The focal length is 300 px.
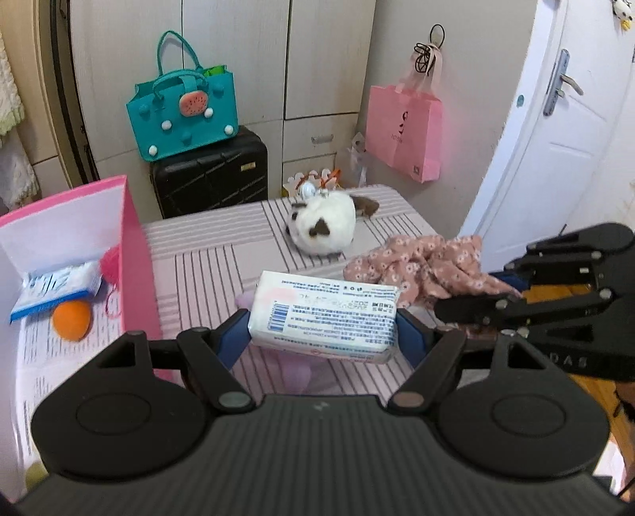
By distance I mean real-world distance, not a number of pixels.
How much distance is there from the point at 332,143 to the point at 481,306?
117.4 centimetres

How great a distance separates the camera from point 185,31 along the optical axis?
646 mm

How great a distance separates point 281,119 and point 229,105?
325 mm

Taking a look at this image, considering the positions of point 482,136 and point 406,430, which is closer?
point 406,430

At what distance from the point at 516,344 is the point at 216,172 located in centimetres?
83.6

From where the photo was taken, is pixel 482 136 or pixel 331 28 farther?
pixel 331 28

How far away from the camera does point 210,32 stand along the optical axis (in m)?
0.690

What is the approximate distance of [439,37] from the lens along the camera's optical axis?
694mm

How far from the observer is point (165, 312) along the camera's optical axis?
0.270 m

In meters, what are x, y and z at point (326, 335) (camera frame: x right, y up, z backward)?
(0.003, -0.044, -0.140)

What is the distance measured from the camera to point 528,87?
53.4cm

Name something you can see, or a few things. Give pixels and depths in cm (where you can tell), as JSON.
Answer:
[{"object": "orange ball", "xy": [72, 320], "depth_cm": 20.6}, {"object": "white tissue pack", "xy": [324, 318], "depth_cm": 14.5}, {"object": "striped worktop", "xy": [206, 262], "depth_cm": 32.5}, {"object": "pink box", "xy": [131, 246]}]

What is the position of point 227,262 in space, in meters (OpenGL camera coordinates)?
(-0.106, -0.021, -0.329)

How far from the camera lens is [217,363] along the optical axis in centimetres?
7.7

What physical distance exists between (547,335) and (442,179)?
0.855 m

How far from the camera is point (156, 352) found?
82 millimetres

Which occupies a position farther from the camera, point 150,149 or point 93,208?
point 150,149

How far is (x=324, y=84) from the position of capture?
1010 mm
